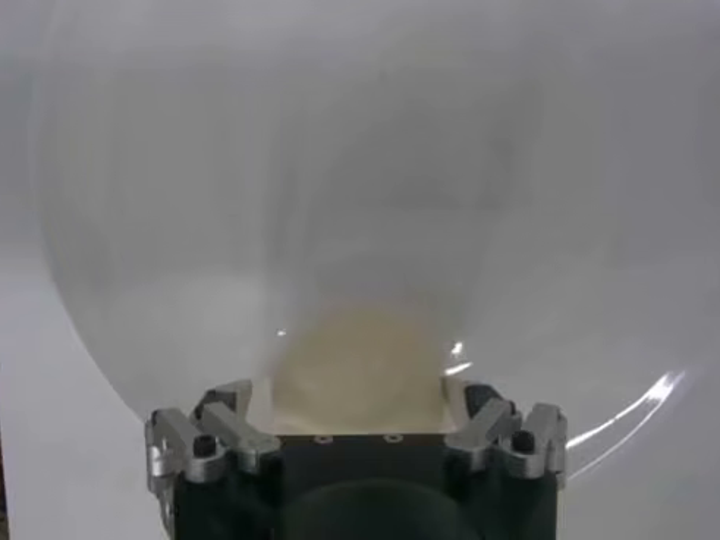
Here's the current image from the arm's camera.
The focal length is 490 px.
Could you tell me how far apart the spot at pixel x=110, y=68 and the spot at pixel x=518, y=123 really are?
~18.0 centimetres
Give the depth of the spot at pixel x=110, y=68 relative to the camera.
~20.4 centimetres
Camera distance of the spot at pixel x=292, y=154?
~22.2 centimetres
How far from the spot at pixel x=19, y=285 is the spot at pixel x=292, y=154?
~15.4 centimetres
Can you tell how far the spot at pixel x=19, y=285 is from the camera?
~23.3 centimetres
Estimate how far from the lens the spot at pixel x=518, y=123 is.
~22.0 centimetres
